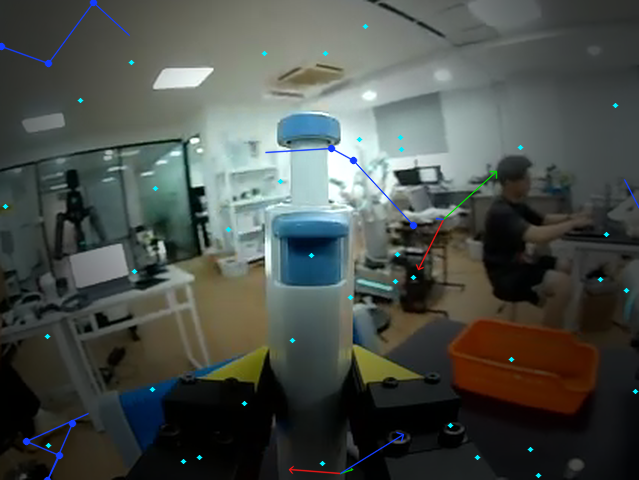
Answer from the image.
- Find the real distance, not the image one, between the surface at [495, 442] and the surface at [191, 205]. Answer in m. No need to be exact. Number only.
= 6.1
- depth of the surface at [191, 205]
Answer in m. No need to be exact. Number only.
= 5.7
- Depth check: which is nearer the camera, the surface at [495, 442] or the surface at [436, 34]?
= surface at [495, 442]
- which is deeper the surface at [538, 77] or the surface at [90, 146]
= surface at [90, 146]
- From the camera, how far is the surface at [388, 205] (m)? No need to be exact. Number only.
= 3.2
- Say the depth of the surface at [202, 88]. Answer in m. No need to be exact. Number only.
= 3.8
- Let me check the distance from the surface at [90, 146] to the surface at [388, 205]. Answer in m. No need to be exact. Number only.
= 5.0
